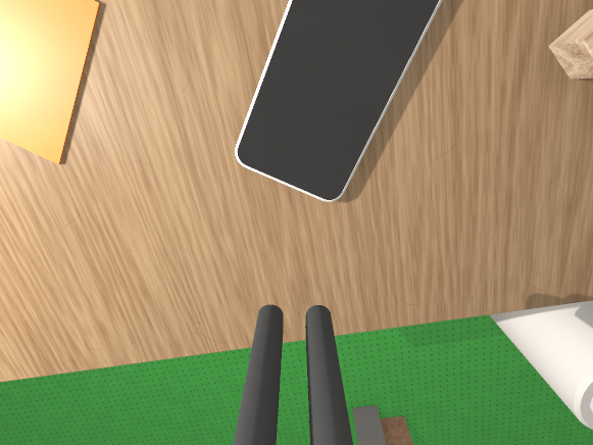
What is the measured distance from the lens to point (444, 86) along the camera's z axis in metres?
0.201

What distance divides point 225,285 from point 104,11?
19.3 cm

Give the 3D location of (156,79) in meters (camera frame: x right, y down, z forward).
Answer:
(-0.087, -0.089, 0.202)

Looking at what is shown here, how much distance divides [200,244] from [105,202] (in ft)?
0.237

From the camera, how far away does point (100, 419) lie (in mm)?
1617

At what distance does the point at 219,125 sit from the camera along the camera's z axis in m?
0.212

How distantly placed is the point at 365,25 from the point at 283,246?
15.0 centimetres

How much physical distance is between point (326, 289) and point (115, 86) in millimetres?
200

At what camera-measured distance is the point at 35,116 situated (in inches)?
8.25

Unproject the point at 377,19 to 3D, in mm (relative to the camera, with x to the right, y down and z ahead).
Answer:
(45, -113, 182)

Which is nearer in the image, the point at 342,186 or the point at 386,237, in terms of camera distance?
the point at 342,186

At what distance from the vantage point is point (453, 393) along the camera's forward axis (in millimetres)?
1510

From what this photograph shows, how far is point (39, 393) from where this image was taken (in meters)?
1.561

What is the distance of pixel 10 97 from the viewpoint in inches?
8.10

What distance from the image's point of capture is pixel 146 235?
24.1cm
